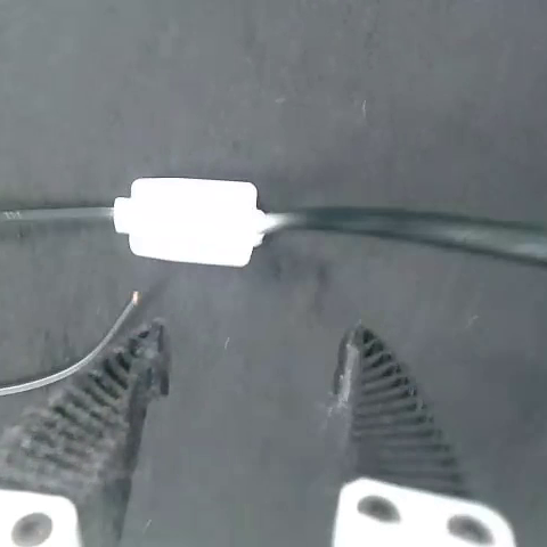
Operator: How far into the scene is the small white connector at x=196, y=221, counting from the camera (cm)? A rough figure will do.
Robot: 20cm
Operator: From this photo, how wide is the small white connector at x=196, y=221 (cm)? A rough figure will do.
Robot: 3cm
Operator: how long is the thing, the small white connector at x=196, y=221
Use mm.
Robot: 60mm
